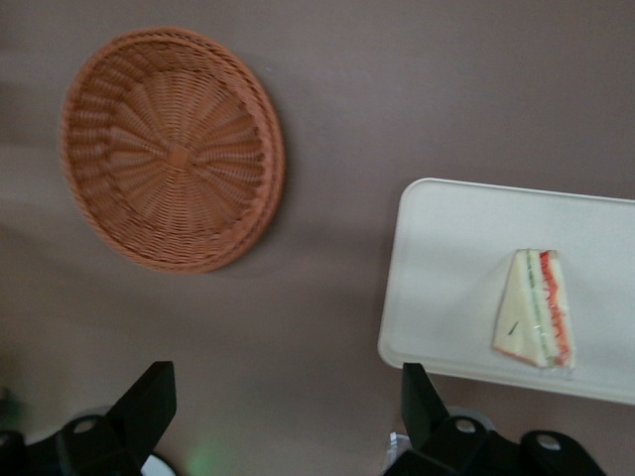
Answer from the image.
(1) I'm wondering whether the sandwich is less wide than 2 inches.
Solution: no
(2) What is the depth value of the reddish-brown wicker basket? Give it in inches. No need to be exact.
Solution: Approximately 20 inches.
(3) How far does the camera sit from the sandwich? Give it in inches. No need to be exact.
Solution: 17 inches or so.
